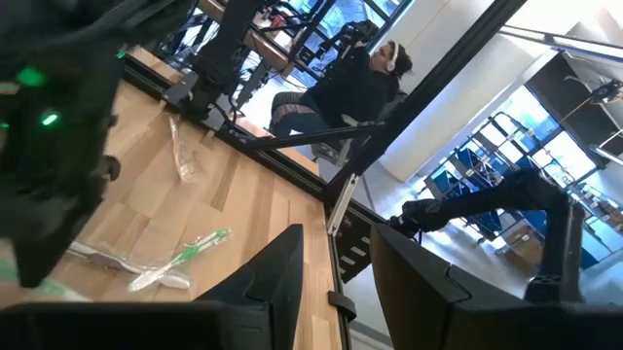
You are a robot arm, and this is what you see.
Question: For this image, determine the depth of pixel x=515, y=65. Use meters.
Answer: 3.961 meters.

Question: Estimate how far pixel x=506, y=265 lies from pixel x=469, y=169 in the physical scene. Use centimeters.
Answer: 159.5 centimeters.

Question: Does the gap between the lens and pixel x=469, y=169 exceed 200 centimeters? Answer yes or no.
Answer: Yes.

